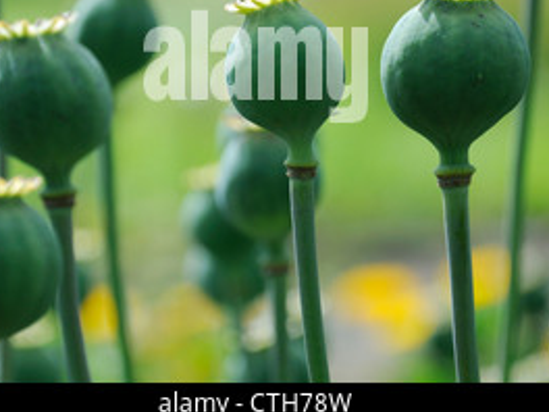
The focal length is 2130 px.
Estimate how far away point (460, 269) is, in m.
0.603
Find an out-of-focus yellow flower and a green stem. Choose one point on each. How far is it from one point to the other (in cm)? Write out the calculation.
Out-of-focus yellow flower: pixel (387, 302), depth: about 131.7 cm
Green stem: pixel (520, 142), depth: about 77.1 cm
Difference in the image plane: about 11.3 cm
Depth difference = 131.7 - 77.1 = 54.6 cm
Straight-line distance = sqrt(difference in the image plane^2 + depth difference^2) = sqrt(11.3^2 + 54.6^2) = 55.8 cm
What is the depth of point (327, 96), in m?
0.615
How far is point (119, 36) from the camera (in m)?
0.763
